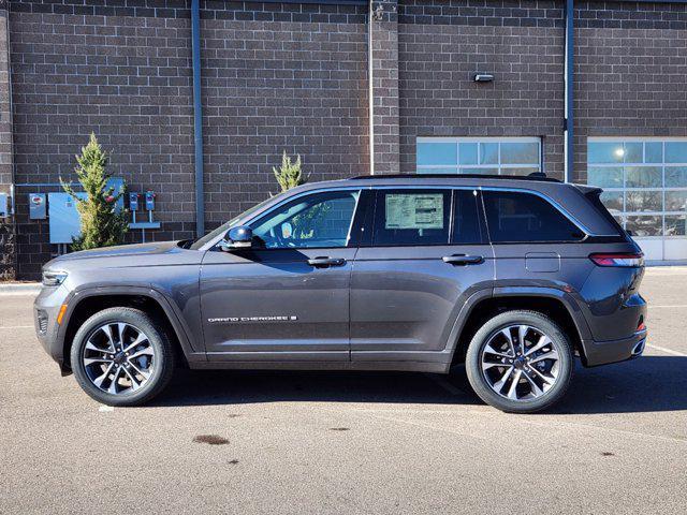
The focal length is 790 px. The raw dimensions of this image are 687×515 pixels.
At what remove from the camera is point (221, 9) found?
18.8 meters

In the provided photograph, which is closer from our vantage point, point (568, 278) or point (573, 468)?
point (573, 468)

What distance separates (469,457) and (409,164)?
15124 millimetres

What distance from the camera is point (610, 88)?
800 inches

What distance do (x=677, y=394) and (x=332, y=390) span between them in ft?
9.46

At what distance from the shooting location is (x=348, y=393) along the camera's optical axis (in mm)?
6633

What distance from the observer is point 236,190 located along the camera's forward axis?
62.5 feet

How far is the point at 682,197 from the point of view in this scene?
2138cm

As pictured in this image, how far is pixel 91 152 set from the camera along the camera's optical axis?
17.0 m

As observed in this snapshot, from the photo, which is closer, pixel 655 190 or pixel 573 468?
pixel 573 468

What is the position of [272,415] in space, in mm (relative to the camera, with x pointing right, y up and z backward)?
(-533, -1182, -5914)

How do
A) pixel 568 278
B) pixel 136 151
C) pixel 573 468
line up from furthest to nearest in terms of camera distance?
pixel 136 151, pixel 568 278, pixel 573 468

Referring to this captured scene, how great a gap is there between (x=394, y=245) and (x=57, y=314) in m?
2.67

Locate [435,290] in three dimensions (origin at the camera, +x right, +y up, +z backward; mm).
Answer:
(689, -246, -5945)

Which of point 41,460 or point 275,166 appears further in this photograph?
point 275,166

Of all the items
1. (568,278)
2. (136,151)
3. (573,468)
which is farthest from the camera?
(136,151)

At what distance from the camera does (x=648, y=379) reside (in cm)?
714

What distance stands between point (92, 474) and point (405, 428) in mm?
2121

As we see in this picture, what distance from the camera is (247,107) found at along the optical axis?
18953mm

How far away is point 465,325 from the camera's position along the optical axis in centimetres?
609

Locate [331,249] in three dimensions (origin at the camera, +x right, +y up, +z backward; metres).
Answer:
(-0.09, 0.06, -6.04)

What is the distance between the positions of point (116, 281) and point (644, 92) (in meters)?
17.8

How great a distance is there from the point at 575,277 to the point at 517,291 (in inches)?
17.3
